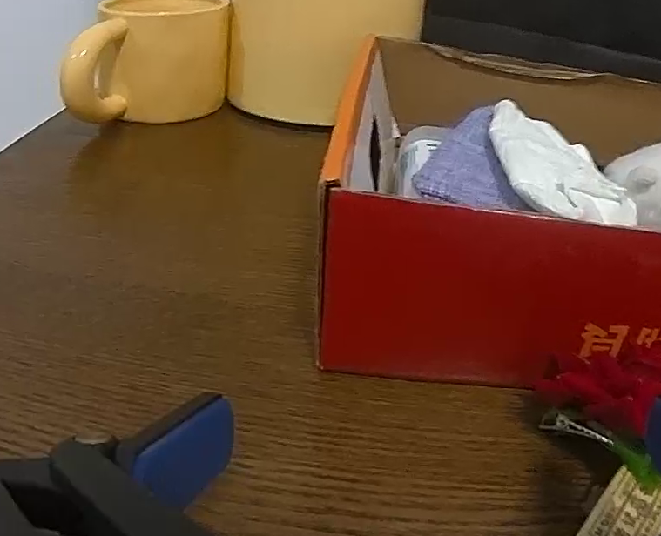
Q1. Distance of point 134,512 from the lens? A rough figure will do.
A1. 78 millimetres

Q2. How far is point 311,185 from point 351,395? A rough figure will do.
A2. 169 millimetres

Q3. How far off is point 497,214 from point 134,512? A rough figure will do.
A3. 138 millimetres

